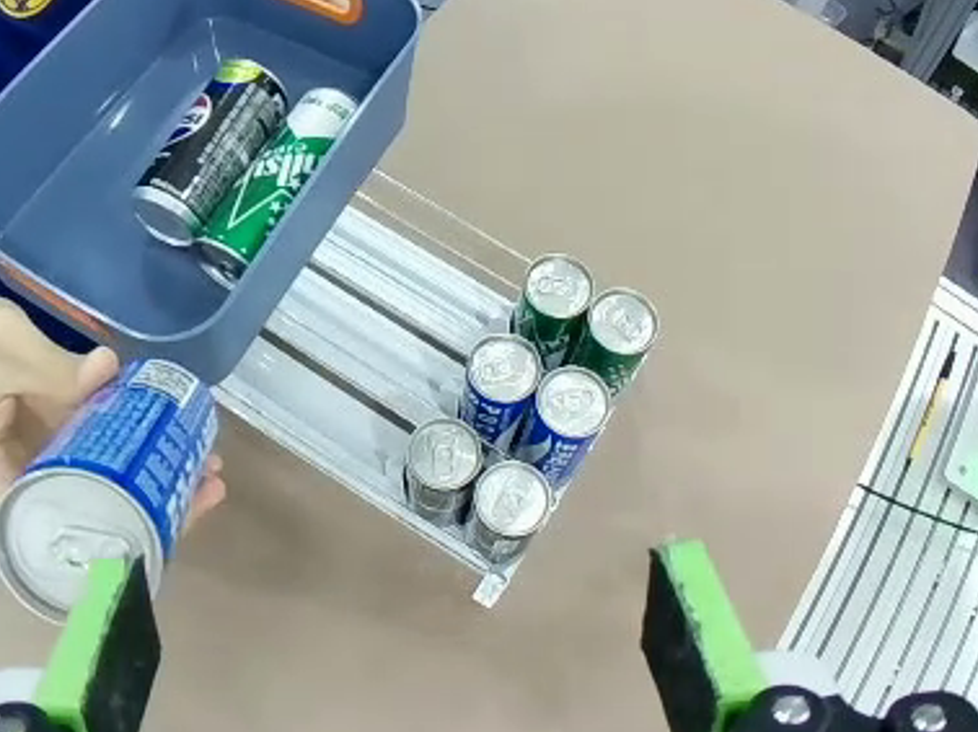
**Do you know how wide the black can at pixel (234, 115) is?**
approx. 0.05 m

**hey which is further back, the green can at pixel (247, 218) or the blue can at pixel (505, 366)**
the blue can

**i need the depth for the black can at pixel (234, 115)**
approx. 0.57 m

